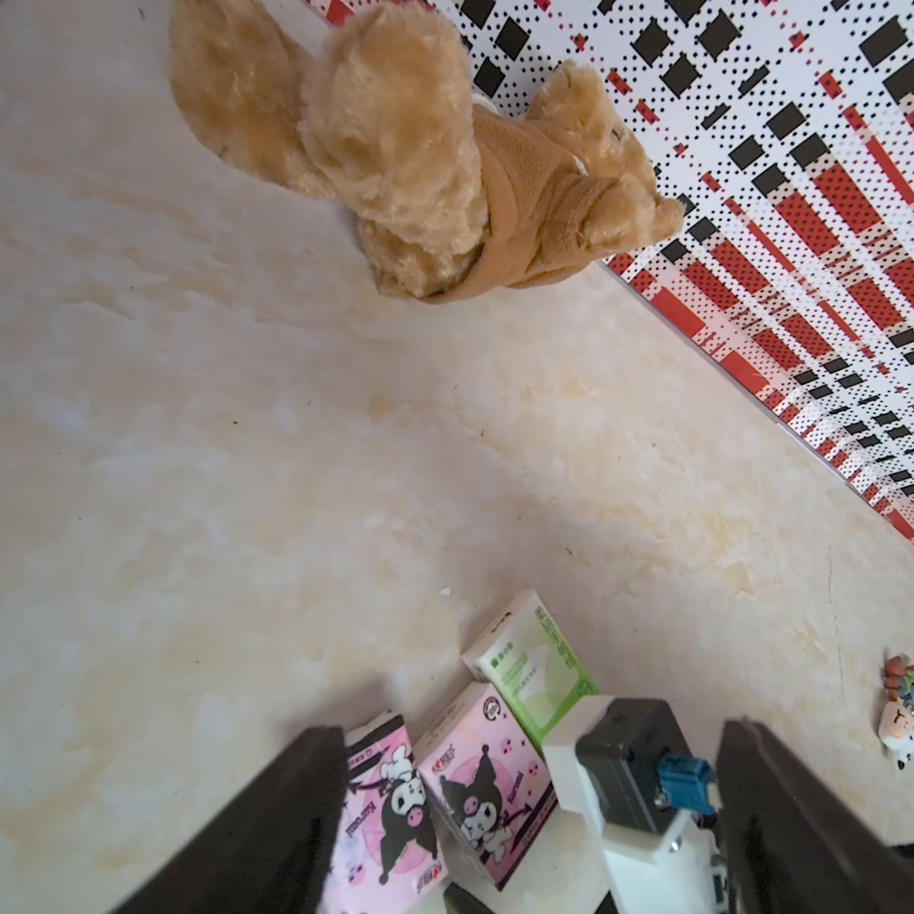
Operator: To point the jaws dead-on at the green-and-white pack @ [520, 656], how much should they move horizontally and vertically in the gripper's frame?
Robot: left 0.5 centimetres, then down 14.0 centimetres
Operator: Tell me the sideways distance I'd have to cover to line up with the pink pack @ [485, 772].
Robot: left 2.3 centimetres
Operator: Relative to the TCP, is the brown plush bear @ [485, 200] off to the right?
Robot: no
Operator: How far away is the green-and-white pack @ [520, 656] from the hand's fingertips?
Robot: 20.7 centimetres
